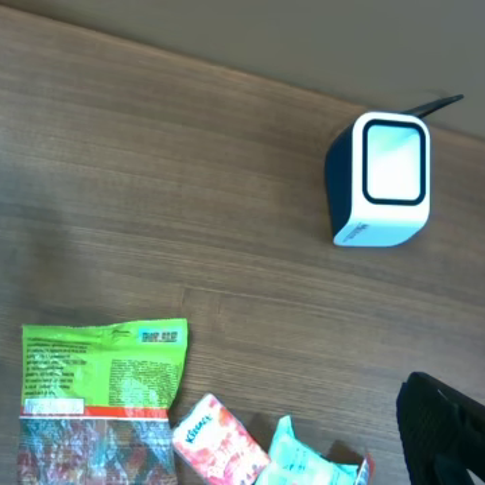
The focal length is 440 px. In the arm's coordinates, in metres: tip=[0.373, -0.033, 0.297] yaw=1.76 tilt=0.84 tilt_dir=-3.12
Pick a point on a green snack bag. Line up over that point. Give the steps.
Green snack bag: at (103, 371)
Spot straight below the gripper: (115, 408)
Error right in the picture ≈ -0.013 m
Error up in the picture ≈ 0.029 m
Picture right, in the arm's axes = (cos(yaw), sin(yaw)) = (cos(1.76), sin(1.76)) = (-0.188, 0.982)
Picture up, in the arm's axes = (-sin(yaw), cos(yaw)) = (-0.982, -0.188)
Move = error right * picture right + error up * picture up = -0.013 * (-0.188, 0.982) + 0.029 * (-0.982, -0.188) = (-0.026, -0.018) m
Target = tip + move = (0.373, -0.033) + (-0.026, -0.018) = (0.347, -0.051) m
Distance to move = sqrt((-0.026)^2 + (-0.018)^2) = 0.032 m
Lined up to begin with (within 0.02 m)? 0.032 >= 0.02, so no
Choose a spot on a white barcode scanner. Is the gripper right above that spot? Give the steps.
White barcode scanner: at (377, 159)
Spot straight below the gripper: (115, 408)
Error right in the picture ≈ 0.239 m
Error up in the picture ≈ 0.230 m
Picture right, in the arm's axes = (cos(yaw), sin(yaw)) = (cos(1.76), sin(1.76)) = (-0.188, 0.982)
Picture up, in the arm's axes = (-sin(yaw), cos(yaw)) = (-0.982, -0.188)
Move = error right * picture right + error up * picture up = 0.239 * (-0.188, 0.982) + 0.230 * (-0.982, -0.188) = (-0.271, 0.191) m
Target = tip + move = (0.373, -0.033) + (-0.271, 0.191) = (0.102, 0.158) m
Distance to move = sqrt((-0.271)^2 + 0.191^2) = 0.332 m
Lined up (within 0.02 m)? 0.332 >= 0.02, so no
